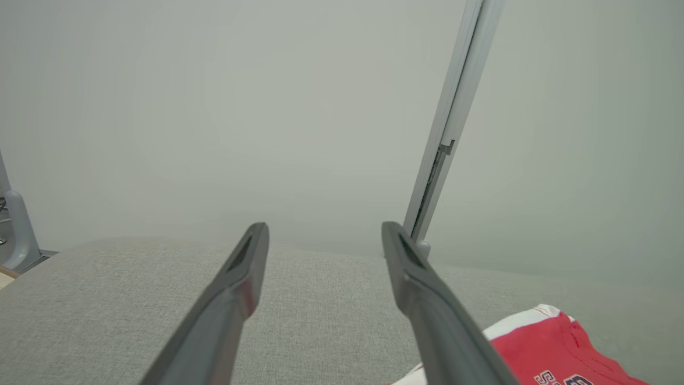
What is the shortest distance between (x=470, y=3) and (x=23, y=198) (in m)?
1.116

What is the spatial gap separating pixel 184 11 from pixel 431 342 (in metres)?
0.689

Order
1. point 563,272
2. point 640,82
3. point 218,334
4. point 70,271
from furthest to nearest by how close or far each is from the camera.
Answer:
1. point 563,272
2. point 640,82
3. point 70,271
4. point 218,334

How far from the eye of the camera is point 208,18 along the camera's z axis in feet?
1.802

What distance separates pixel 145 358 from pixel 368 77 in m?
0.586

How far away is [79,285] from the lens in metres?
0.273

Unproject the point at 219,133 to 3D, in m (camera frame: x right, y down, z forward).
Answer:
(-0.273, -0.131, 0.632)

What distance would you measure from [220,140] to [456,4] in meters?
0.555

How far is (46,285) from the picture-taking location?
270 mm

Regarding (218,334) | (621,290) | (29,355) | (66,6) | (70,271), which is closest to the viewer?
(218,334)

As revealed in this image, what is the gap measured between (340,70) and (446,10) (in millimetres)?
232

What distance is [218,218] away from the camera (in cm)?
70.8

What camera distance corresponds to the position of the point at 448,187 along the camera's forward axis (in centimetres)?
71.1

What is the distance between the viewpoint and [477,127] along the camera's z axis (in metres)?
0.660

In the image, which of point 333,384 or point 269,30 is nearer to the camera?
point 333,384

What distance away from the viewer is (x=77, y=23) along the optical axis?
0.529 m

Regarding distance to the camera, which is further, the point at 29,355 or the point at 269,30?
the point at 269,30

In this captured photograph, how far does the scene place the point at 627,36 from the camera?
599 millimetres

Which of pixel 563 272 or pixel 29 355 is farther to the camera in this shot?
pixel 563 272

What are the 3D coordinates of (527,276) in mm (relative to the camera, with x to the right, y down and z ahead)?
(286, 129, 435)

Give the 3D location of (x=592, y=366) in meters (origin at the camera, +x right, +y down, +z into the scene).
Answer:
(0.238, 0.164, 0.257)

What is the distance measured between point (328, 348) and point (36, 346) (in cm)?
23.9

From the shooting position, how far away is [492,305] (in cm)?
33.9
